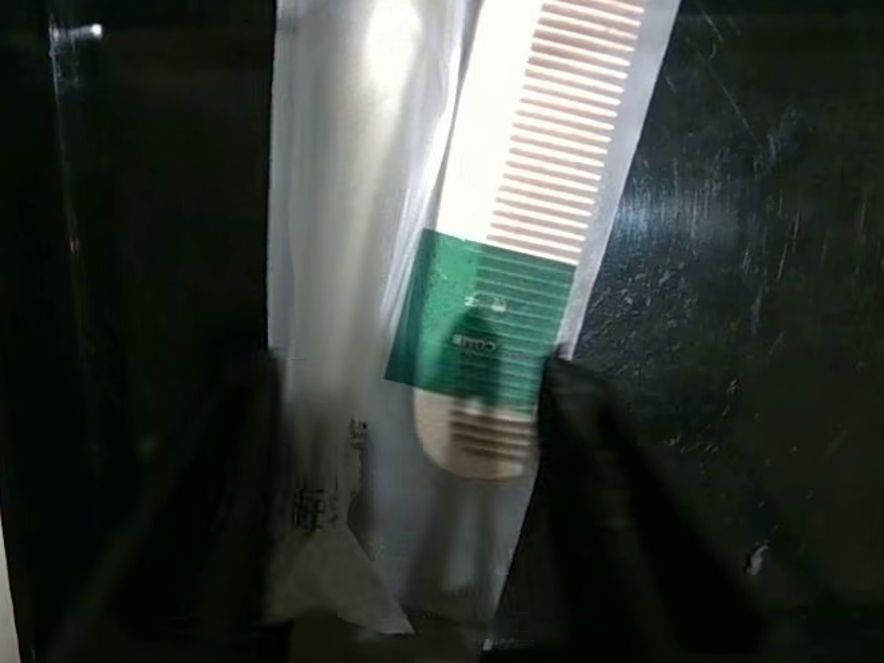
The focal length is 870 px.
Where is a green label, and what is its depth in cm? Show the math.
Position in the image: (489, 291)
Endpoints: (406, 302), (555, 342)
Apparent size = √((555 − 406)² + (342 − 302)²) = 154 px
Real size ≈ 2.8 cm
Depth = focal length × real size / apparent size = 870 × 2.8 / 154 = 15.8 cm
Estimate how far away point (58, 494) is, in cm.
15.3
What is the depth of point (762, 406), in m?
0.169
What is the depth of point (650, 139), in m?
0.157
